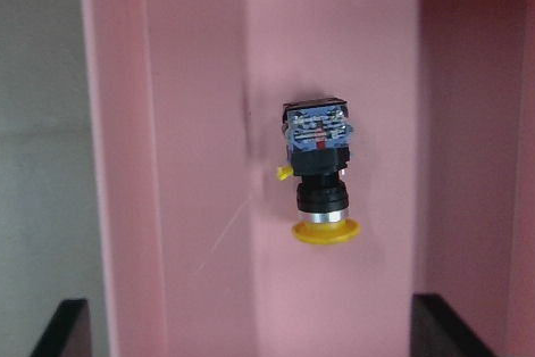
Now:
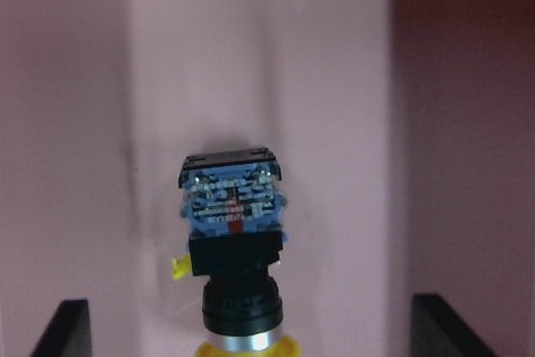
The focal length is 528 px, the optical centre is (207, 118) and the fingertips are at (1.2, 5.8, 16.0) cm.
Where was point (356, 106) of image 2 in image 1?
[396, 70]
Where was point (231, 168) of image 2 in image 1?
[318, 109]
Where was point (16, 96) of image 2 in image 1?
[172, 67]
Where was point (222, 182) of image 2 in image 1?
[312, 117]
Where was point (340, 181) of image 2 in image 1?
[385, 118]
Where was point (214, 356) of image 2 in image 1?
[304, 228]
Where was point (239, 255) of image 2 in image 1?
[322, 163]
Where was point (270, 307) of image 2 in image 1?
[342, 196]
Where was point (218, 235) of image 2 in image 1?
[310, 150]
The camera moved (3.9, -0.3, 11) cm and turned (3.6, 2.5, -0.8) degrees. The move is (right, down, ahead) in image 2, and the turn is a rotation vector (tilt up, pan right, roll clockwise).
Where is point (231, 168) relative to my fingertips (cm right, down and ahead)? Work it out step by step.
Same point in image 1: (318, 109)
Lens distortion: small
Without the rotation = (318, 109) rotated by (-3.6, -2.5, 0.8) degrees = (294, 144)
Shift in x = 294 − 231 = 63 px
Pixels from centre = 294 − 207 = 87 px
Depth = (focal length × move right − pixels from centre × move ahead) / shift = (528 × 3.9 − 87 × 11) / 63 = (2059.2 − 957) / 63 = 1102.2 / 63 = 17.5 cm
Right of the camera = (x − centre x) × depth / focal length = (231 − 207) × 17.5 / 528 = 0.8 cm
Down from the camera = (y − centre y) × depth / focal length = (168 − 118) × 17.5 / 528 = 1.7 cm
From the fingertips = (right, down, depth) − fingertips = (0.8, 1.7, 17.5) − (1.2, 5.8, 16.0) = (-0.4, -4.1, 1.5) cm
Would the fingertips close on that exact spot? no
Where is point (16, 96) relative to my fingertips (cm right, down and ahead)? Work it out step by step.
Same point in image 1: (172, 67)
Lens distortion: small
Without the rotation = (172, 67) rotated by (-3.6, -2.5, 0.8) degrees = (149, 100)
Shift in x = 149 − 16 = 133 px
Pixels from centre = 149 − 207 = -58 px
Depth = (focal length × move right − pixels from centre × move ahead) / shift = (528 × 3.9 − (-58) × 11) / 133 = (2059.2 − (-638)) / 133 = 2697.2 / 133 = 20.3 cm
Right of the camera = (x − centre x) × depth / focal length = (16 − 207) × 20.3 / 528 = -7.3 cm
Down from the camera = (y − centre y) × depth / focal length = (96 − 118) × 20.3 / 528 = -0.8 cm
From the fingertips = (right, down, depth) − fingertips = (-7.3, -0.8, 20.3) − (1.2, 5.8, 16.0) = (-8.5, -6.6, 4.3) cm
Would the fingertips close on that exact spot? no
